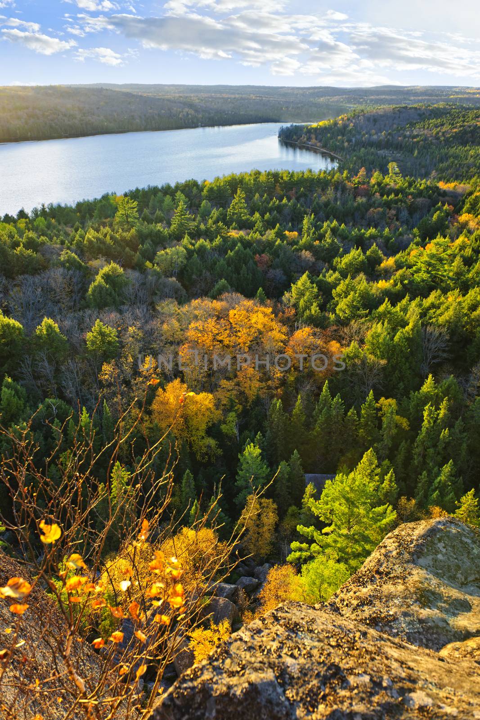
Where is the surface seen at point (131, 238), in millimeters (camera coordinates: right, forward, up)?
(-14708, 55562, 16379)

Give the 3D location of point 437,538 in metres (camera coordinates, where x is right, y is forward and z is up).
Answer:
(3.61, 7.50, -3.26)

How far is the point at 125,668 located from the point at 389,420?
29.3 metres

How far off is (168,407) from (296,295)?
2322 centimetres

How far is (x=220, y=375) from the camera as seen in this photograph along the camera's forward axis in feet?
118

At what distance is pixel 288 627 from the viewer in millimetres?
3926

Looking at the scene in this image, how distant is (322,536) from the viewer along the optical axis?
1923cm

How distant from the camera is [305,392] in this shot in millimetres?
34000

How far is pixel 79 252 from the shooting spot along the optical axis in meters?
49.8

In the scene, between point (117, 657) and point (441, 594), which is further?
point (117, 657)

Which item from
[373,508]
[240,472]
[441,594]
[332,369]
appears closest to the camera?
[441,594]

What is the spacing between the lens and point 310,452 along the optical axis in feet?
105

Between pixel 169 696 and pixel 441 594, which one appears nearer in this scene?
pixel 169 696

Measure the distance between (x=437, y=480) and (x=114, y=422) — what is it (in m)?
21.4

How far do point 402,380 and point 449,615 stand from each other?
34.6m

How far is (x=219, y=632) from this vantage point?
17500 mm

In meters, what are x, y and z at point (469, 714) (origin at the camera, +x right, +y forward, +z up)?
(1.63, 2.93, -2.52)

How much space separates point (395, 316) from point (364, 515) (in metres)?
28.4

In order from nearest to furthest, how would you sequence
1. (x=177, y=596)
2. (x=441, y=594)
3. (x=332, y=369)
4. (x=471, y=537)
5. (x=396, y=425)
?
(x=177, y=596) → (x=441, y=594) → (x=471, y=537) → (x=396, y=425) → (x=332, y=369)

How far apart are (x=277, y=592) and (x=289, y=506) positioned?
8.16 meters

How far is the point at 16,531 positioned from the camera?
12.7 ft

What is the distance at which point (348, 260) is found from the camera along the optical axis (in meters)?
56.1
